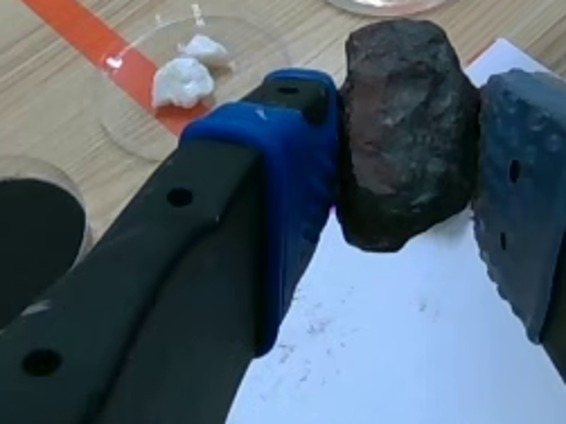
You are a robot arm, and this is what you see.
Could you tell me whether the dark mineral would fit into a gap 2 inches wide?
yes
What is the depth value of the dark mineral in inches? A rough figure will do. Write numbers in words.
six inches
